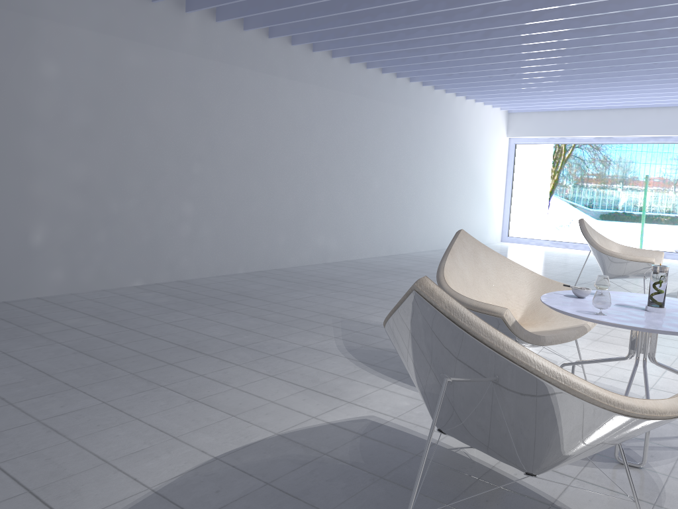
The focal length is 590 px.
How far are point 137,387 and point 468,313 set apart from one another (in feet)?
6.08

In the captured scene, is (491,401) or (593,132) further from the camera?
(593,132)

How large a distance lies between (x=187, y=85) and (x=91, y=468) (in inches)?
164

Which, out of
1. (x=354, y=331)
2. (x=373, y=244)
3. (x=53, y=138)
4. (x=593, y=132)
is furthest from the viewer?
(x=593, y=132)

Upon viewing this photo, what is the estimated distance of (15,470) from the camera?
1931 mm

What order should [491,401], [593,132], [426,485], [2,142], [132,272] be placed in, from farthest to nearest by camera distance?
[593,132]
[132,272]
[2,142]
[426,485]
[491,401]

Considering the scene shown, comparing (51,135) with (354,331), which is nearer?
(354,331)

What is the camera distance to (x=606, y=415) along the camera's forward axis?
1.41m

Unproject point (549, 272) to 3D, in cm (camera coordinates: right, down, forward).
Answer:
(266, 22, 742)

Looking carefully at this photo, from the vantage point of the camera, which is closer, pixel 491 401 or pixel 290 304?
pixel 491 401

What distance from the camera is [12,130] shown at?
4283mm

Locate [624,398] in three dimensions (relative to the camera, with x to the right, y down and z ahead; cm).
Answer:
(69, 35, 142)

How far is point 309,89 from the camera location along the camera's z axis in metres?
6.71

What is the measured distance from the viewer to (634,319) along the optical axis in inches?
86.3

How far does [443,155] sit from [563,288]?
6281 mm

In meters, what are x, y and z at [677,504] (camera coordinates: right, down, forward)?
(1.11, 0.81, 1.92)

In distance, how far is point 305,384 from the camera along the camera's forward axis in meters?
2.88

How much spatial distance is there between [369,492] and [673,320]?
4.31 ft

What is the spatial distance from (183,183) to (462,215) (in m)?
5.79

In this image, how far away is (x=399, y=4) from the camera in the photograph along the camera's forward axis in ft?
16.8

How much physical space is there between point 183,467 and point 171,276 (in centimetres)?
369

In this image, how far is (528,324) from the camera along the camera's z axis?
320 cm

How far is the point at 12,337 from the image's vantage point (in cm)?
346
